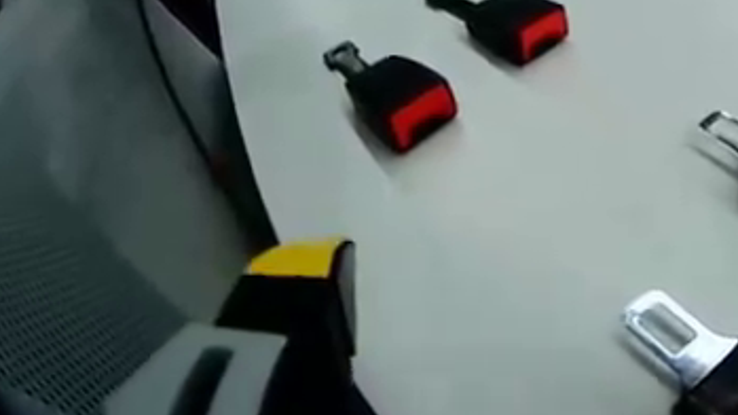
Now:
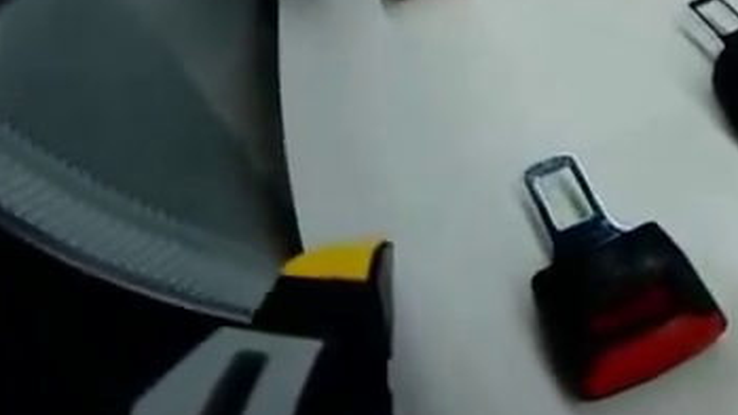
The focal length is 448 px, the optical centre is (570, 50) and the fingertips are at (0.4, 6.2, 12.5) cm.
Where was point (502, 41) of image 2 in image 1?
[528, 190]
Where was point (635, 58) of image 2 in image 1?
[663, 184]
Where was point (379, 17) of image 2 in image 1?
[381, 177]
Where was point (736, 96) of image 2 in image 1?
out of view
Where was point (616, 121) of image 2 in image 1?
[667, 248]
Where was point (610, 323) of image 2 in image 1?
out of view
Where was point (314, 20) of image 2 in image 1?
[303, 182]
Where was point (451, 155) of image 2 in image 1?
[528, 316]
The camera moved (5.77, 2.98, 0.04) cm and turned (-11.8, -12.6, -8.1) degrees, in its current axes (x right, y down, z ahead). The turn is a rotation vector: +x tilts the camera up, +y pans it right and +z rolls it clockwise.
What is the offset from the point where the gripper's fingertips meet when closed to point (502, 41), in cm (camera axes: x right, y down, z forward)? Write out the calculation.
In image 1: (528, 190)
Lens distortion: small
Without the rotation = (528, 190) rotated by (11.8, 12.6, 8.1) degrees = (614, 93)
Parallax in x = 614 − 502 = 112 px
Pixels from centre = 614 − 570 = 44 px
Depth = (focal length × move right − pixels from centre × move ahead) / parallax = (448 × 5.77 − 44 × 0.04) / 112 = (2584.96 − 1.76) / 112 = 2583.2 / 112 = 23.1 cm
Right of the camera = (x − centre x) × depth / focal length = (502 − 570) × 23.1 / 448 = -3.5 cm
Down from the camera = (y − centre y) × depth / focal length = (41 − 50) × 23.1 / 448 = -0.5 cm
From the fingertips = (right, down, depth) − fingertips = (-3.5, -0.5, 23.1) − (0.4, 6.2, 12.5) = (-3.9, -6.7, 10.6) cm
Is that point where the fingertips would close? no
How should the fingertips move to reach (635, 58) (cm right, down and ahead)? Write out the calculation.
In image 1: (663, 184)
Lens distortion: small
Without the rotation = (663, 184) rotated by (11.8, 12.6, 8.1) degrees = (751, 113)
Parallax in x = 751 − 635 = 116 px
Pixels from centre = 751 − 570 = 181 px
Depth = (focal length × move right − pixels from centre × move ahead) / parallax = (448 × 5.77 − 181 × 0.04) / 116 = (2584.96 − 7.24) / 116 = 2577.72 / 116 = 22.2 cm
Right of the camera = (x − centre x) × depth / focal length = (635 − 570) × 22.2 / 448 = 3.2 cm
Down from the camera = (y − centre y) × depth / focal length = (58 − 50) × 22.2 / 448 = 0.4 cm
From the fingertips = (right, down, depth) − fingertips = (3.2, 0.4, 22.2) − (0.4, 6.2, 12.5) = (2.8, -5.8, 9.7) cm
Is that point where the fingertips would close? no
